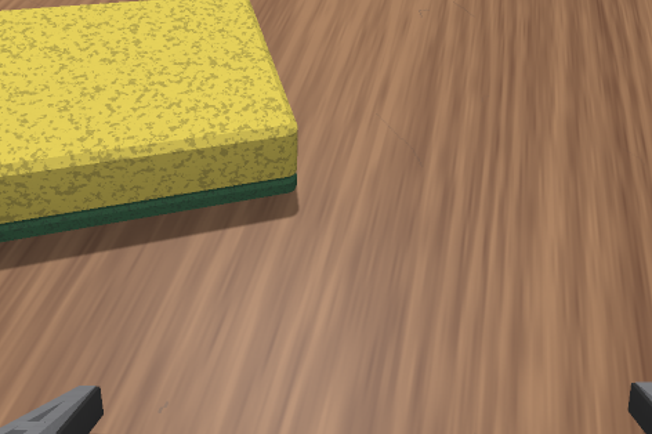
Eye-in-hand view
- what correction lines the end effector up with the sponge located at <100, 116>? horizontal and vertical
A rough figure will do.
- left 68 mm / up 54 mm
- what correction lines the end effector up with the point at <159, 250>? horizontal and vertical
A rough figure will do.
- left 55 mm / up 18 mm
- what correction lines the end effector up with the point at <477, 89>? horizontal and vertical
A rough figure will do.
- right 41 mm / up 59 mm
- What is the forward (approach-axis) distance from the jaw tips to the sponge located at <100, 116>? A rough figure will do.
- approximately 45 mm
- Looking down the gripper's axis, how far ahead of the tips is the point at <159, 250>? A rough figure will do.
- approximately 43 mm
